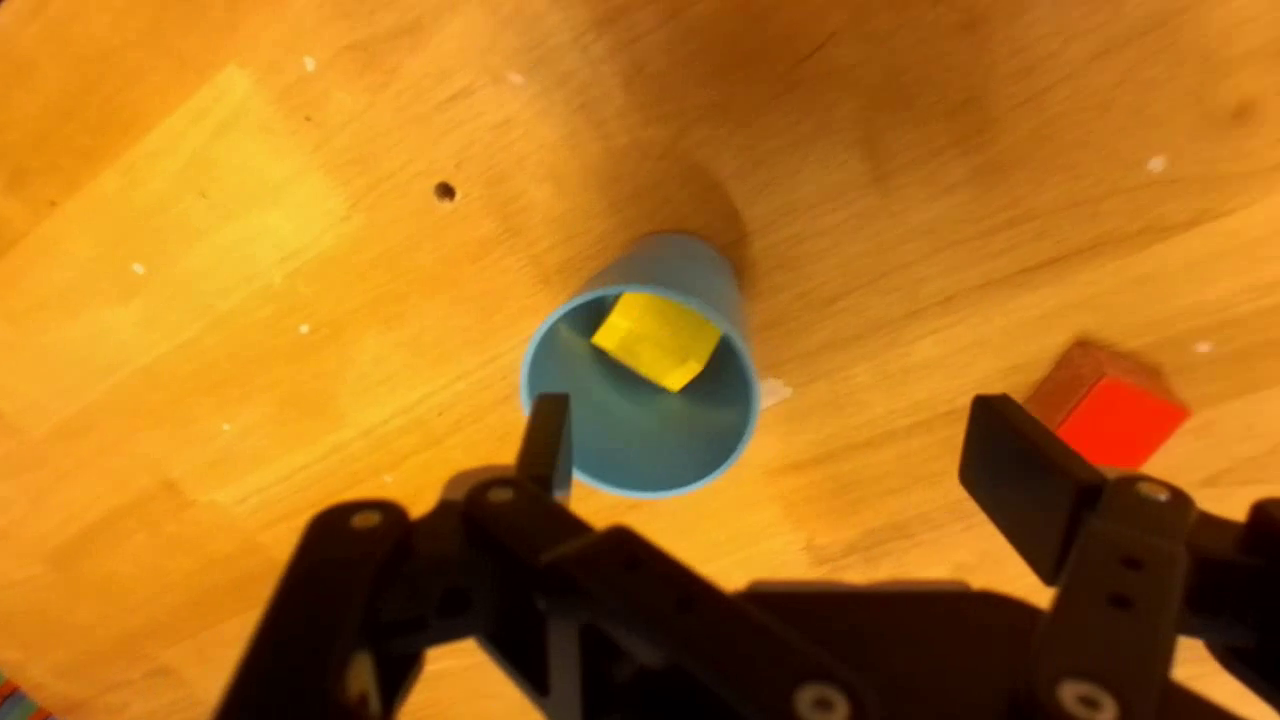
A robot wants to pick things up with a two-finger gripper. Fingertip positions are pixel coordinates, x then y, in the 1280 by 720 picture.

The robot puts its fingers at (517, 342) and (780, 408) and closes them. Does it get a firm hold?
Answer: Yes

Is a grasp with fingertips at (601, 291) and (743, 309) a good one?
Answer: No

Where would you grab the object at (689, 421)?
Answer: [[556, 264], [785, 342]]

